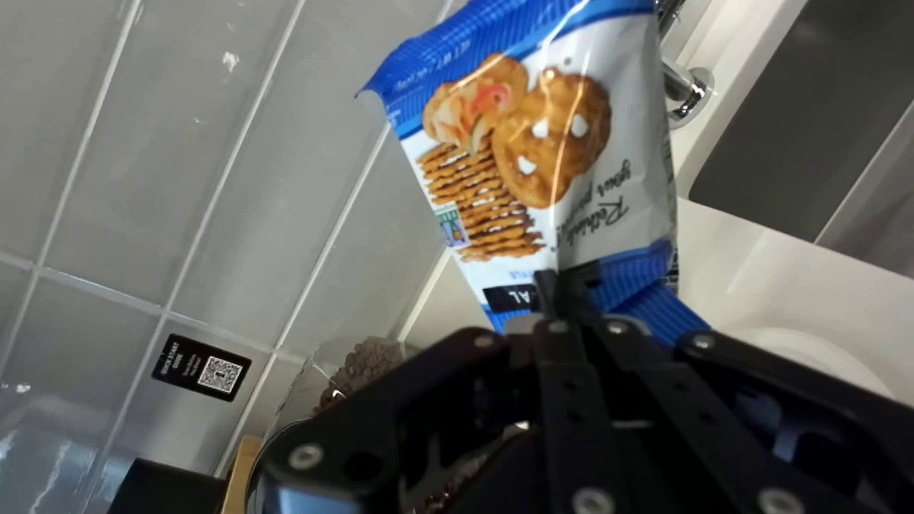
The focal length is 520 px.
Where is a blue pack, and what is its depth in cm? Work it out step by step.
Pixel: (518, 91)
Edge pixels: (426, 195), (669, 156)
Size in pixels = √((669 − 426)² + (195 − 156)²) = 246 px
True size ≈ 7.3 cm
Distance from the camera = focal length × true size / size in pixels = 520 × 7.3 / 246 = 15.4 cm
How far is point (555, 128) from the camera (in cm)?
14.1
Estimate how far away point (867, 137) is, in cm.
46.1
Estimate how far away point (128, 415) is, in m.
0.49
